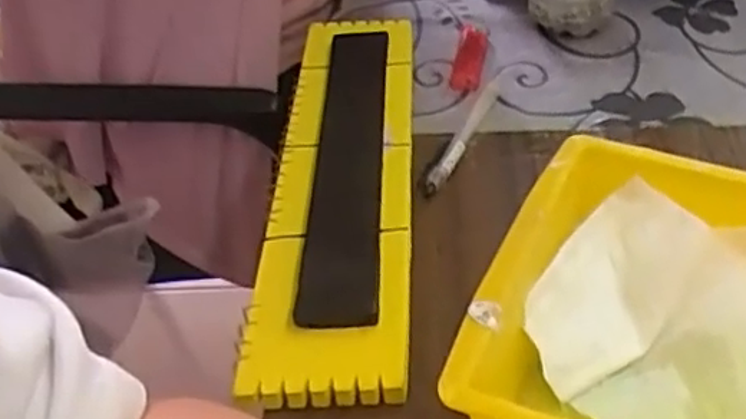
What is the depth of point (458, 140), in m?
0.55
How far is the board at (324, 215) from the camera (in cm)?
51.4
